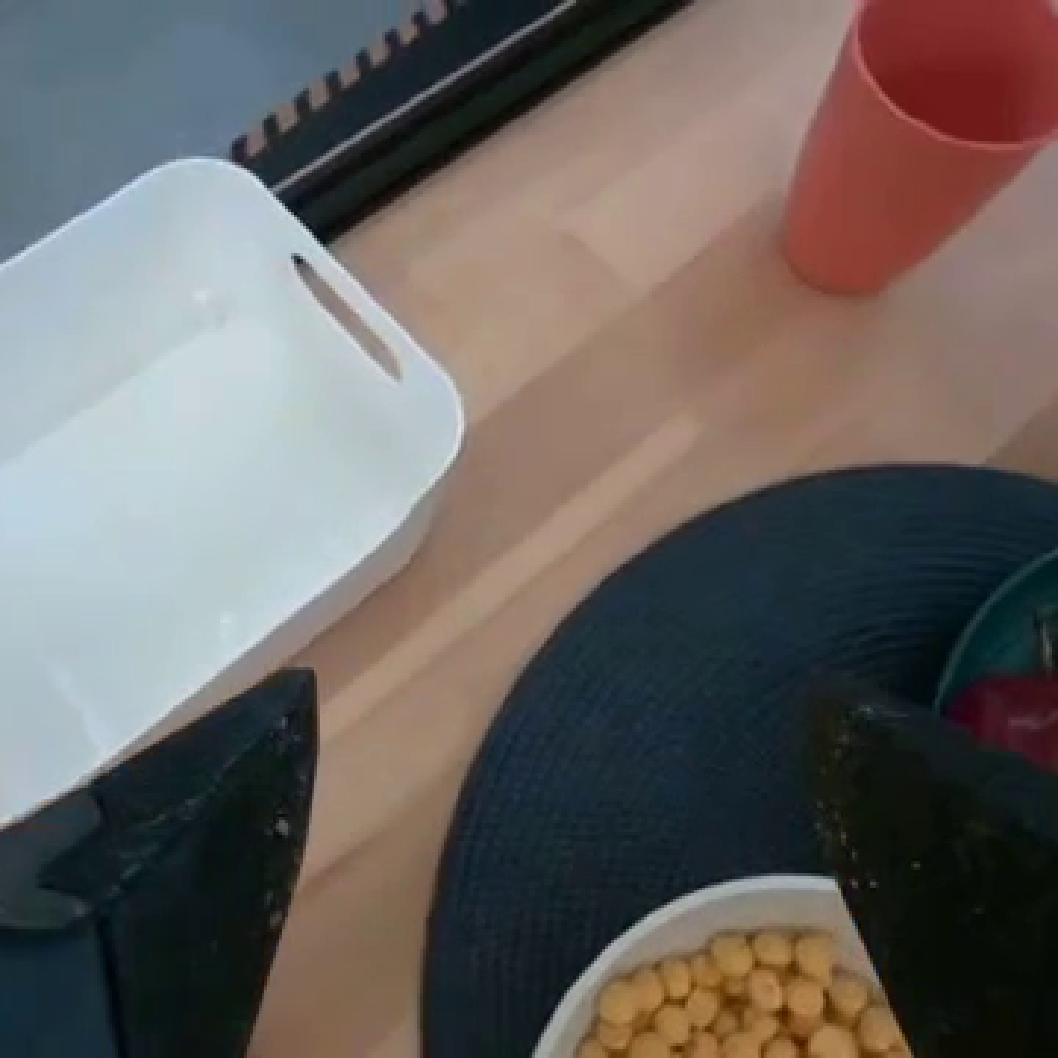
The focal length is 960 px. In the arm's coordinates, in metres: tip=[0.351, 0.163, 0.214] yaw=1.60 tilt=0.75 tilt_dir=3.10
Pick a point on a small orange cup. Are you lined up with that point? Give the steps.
Small orange cup: pixel (924, 133)
Where the gripper would land if lowered vertically: (456, 854)
Gap right in the picture ≈ 0.141 m
Gap up in the picture ≈ 0.209 m
Picture right, in the arm's axes = (cos(yaw), sin(yaw)) = (cos(1.60), sin(1.60)) = (-0.029, 1.000)
Picture up, in the arm's axes = (-sin(yaw), cos(yaw)) = (-1.000, -0.029)
Move = gap right * picture right + gap up * picture up = 0.141 * (-0.029, 1.000) + 0.209 * (-1.000, -0.029) = (-0.213, 0.135) m
Goal = tip + move = (0.351, 0.163) + (-0.213, 0.135) = (0.138, 0.298) m
Length of the move = sqrt((-0.213)^2 + 0.135^2) = 0.252 m
Lined up (within 0.02 m)? 0.252 >= 0.02, so no
